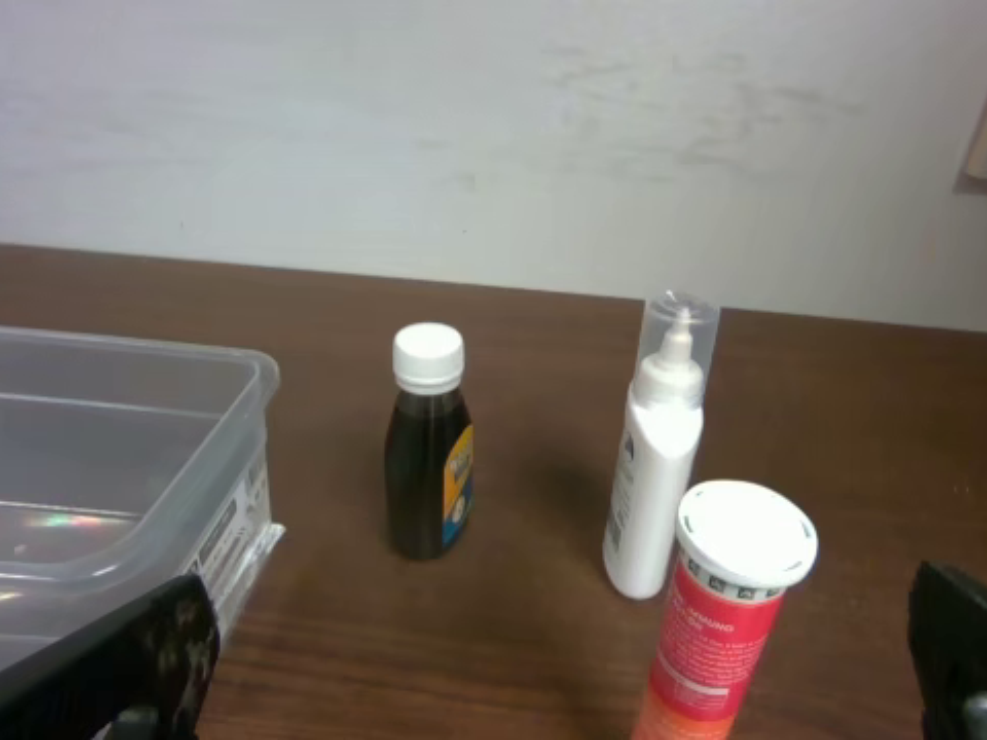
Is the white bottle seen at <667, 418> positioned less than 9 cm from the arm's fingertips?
no
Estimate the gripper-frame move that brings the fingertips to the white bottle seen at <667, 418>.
right: 5.2 cm, then down: 6.0 cm, then forward: 16.6 cm
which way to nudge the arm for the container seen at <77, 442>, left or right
left
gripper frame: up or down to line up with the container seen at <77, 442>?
down
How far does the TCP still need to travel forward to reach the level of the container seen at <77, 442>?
19.6 cm
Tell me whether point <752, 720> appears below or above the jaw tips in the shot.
below
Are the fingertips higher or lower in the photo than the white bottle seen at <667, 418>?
lower
